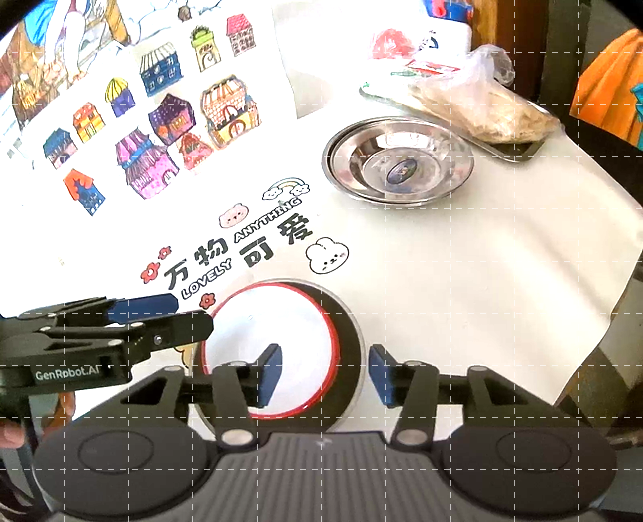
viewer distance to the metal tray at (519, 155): 29.5 cm
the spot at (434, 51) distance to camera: 33.6 cm
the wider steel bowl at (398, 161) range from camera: 32.3 cm
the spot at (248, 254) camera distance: 30.4 cm
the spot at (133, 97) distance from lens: 26.5 cm
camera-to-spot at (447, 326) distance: 22.7 cm
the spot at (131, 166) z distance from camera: 33.2 cm
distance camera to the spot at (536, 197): 27.1 cm
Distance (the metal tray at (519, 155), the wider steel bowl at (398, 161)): 16.4 cm
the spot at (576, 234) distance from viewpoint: 23.6 cm
